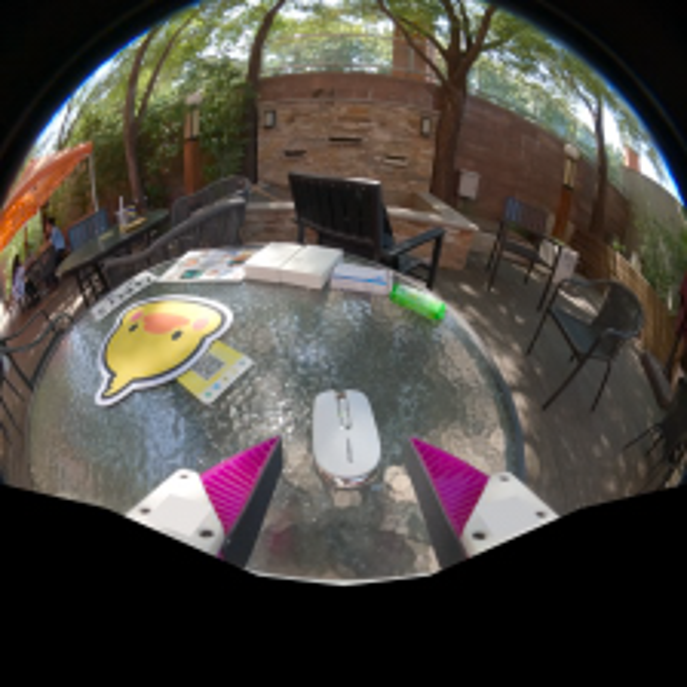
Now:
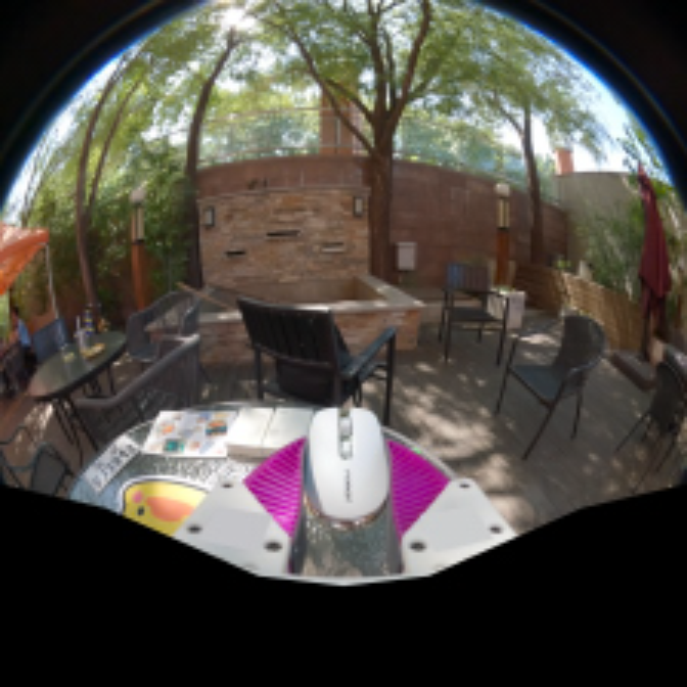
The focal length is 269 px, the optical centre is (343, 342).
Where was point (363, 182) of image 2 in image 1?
[433, 106]
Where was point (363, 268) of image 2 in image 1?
[423, 185]
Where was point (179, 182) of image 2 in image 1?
[239, 87]
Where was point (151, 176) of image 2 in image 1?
[209, 83]
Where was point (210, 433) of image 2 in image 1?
[231, 264]
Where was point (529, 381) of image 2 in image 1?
[565, 327]
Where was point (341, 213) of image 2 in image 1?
[408, 130]
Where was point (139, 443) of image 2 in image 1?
[158, 275]
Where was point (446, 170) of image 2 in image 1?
[519, 117]
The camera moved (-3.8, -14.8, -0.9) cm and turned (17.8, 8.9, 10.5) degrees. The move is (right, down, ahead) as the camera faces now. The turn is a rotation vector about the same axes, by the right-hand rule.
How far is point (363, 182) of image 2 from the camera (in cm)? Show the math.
Match in image 1: (433, 106)
Lens distortion: too large to triangulate
Estimated depth: about 372.7 cm
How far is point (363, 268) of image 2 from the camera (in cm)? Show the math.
Match in image 1: (423, 185)
Lens distortion: too large to triangulate
Estimated depth: about 409.4 cm
